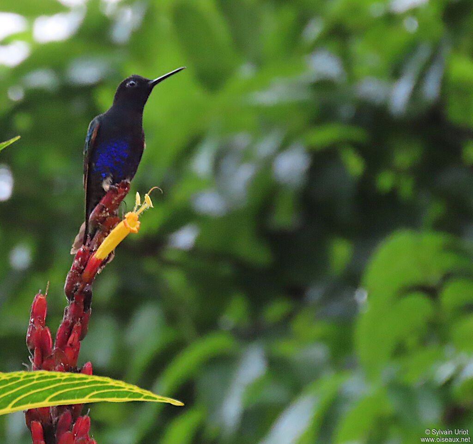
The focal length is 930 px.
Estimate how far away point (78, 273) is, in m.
0.461
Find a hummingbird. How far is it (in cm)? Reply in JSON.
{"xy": [116, 141], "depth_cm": 52.0}
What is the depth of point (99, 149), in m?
0.526
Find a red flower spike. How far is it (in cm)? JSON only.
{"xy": [70, 328], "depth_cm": 45.8}
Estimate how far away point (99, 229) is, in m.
0.478
